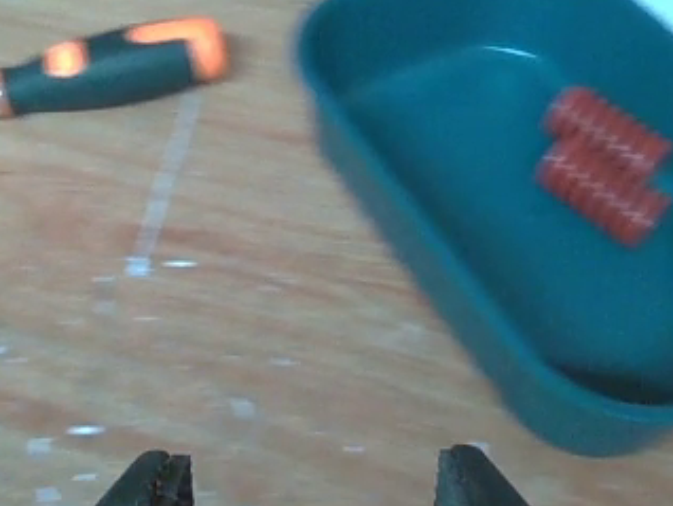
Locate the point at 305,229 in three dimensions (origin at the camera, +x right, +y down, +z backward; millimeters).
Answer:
(-15, -11, -385)

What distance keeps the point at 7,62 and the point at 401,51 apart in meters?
0.218

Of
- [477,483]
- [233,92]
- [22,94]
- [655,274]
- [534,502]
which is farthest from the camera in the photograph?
[233,92]

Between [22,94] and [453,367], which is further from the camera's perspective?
[22,94]

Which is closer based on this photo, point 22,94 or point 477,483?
point 477,483

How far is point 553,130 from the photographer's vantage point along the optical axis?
39.7cm

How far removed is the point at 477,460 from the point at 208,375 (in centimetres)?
26.4

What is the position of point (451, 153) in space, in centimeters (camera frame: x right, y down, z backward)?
(5.7, -5.0, -40.8)

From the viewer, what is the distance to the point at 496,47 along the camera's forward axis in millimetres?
447

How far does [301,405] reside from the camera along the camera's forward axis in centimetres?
33.4

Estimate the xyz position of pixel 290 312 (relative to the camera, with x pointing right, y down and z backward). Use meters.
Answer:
(-0.020, 0.025, -0.358)

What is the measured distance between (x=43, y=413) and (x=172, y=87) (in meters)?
0.179

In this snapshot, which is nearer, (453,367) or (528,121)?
(453,367)

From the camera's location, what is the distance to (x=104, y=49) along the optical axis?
402mm

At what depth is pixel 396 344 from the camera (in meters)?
0.352

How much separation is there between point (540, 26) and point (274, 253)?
7.43 inches

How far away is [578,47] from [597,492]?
22.2 cm

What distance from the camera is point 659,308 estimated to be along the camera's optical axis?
1.185 ft

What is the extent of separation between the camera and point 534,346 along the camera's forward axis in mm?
349

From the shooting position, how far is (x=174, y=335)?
35.0 cm

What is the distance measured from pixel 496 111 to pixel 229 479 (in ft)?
0.754

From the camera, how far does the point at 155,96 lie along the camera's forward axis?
0.423 metres

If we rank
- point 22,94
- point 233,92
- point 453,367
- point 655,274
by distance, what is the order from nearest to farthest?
point 453,367, point 655,274, point 22,94, point 233,92
